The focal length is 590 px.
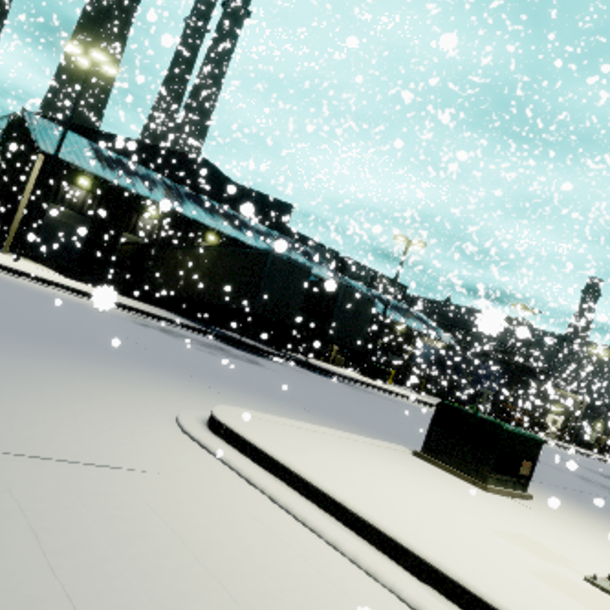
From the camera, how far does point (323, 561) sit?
15.3 ft

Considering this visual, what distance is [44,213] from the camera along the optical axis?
33.5 m

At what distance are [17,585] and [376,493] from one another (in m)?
4.39

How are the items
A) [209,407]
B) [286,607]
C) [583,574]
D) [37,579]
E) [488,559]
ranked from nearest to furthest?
[37,579]
[286,607]
[488,559]
[583,574]
[209,407]

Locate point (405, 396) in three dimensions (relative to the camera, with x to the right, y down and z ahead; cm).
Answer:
(580, 543, 3636)

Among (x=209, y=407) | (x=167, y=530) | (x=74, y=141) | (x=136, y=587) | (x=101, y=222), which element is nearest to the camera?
(x=136, y=587)

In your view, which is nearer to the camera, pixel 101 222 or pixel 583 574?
pixel 583 574

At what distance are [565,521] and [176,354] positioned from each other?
9.26m

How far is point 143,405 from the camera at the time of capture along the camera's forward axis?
7.65m

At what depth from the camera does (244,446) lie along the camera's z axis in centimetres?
682

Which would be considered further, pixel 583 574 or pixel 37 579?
pixel 583 574

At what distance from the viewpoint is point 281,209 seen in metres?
45.5

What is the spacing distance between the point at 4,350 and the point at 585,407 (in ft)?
209

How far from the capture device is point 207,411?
8.63m

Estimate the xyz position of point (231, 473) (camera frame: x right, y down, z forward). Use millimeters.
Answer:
(-800, 1749, 6127)

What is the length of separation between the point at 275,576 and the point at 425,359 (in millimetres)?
64527

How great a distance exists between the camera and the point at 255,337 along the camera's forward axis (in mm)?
45713

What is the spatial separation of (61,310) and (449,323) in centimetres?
5578

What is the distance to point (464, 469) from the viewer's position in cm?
1014

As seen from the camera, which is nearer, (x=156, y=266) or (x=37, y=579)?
(x=37, y=579)

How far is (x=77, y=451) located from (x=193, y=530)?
1368 millimetres

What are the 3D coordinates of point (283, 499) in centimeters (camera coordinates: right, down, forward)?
(-24, 184, 565)

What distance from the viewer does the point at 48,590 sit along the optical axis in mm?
2805
